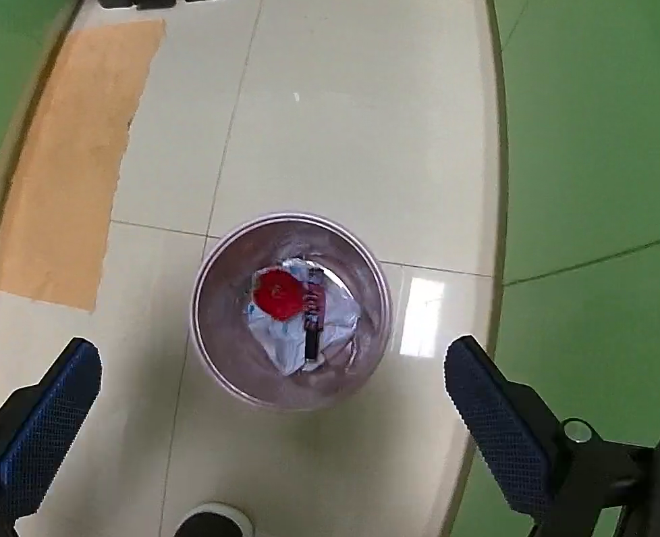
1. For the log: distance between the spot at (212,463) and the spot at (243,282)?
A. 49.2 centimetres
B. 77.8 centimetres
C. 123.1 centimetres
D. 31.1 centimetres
D.
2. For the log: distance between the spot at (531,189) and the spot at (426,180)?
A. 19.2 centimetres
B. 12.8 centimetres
A.
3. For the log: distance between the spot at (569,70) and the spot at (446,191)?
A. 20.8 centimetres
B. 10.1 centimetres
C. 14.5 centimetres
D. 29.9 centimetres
D.
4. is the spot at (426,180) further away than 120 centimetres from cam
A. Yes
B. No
B.
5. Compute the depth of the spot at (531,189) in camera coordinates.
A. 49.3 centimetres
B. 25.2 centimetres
A.
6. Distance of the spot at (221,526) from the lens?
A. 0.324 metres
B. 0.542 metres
B.
